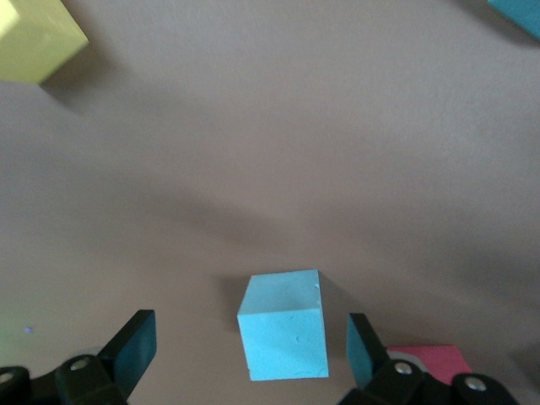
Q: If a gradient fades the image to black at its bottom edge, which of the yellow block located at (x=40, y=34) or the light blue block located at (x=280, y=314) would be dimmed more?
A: The light blue block.
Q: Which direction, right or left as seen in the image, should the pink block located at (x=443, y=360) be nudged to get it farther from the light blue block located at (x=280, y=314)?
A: Right.
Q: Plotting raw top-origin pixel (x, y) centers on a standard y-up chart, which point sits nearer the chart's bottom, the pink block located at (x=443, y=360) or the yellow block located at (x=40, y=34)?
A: The yellow block.
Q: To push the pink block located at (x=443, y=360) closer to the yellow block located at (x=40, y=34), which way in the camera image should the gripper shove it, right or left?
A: Left.
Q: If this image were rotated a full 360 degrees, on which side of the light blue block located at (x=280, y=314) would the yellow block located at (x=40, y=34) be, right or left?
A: Left.
